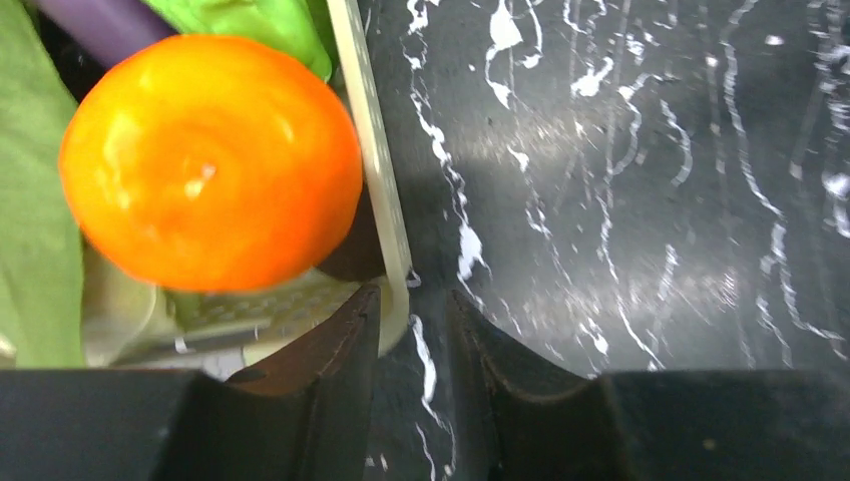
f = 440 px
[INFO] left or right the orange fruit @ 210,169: Left.
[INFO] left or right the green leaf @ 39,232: Left.
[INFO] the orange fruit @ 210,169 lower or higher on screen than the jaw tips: Higher.
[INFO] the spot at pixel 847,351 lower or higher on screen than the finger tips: Lower.
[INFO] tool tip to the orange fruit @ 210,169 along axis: 0.3 inches.
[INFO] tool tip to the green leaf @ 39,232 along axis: 0.2 inches.
